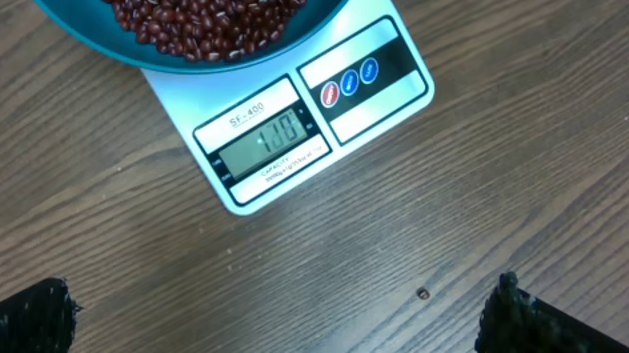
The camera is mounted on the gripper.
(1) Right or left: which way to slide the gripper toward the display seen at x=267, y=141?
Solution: left
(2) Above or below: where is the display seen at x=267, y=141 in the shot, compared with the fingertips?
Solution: above
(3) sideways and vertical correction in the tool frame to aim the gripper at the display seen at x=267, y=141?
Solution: left: 11 millimeters; down: 39 millimeters
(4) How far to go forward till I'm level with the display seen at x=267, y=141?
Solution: roughly 170 millimeters
